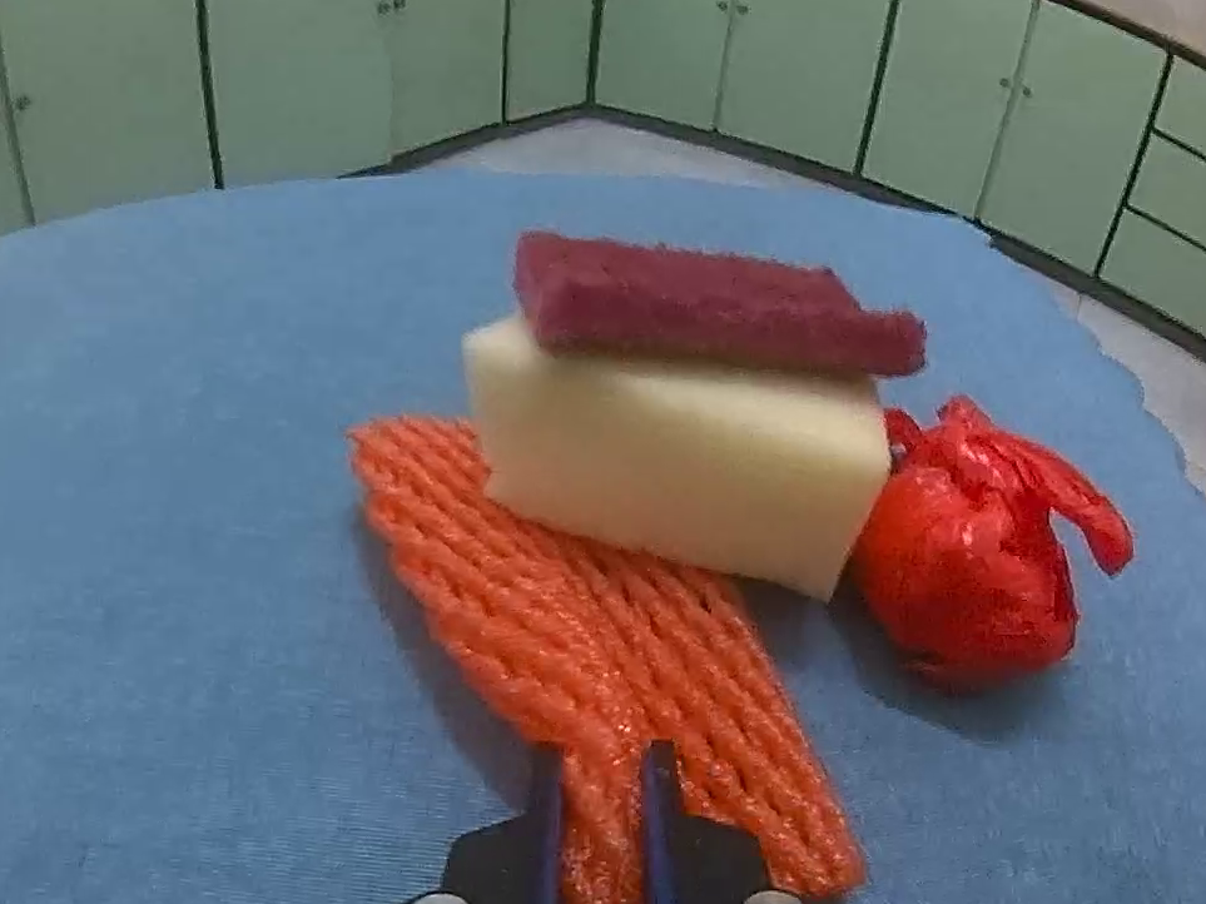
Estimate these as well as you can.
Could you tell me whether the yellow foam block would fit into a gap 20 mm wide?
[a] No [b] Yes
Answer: a
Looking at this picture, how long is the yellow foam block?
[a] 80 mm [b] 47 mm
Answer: a
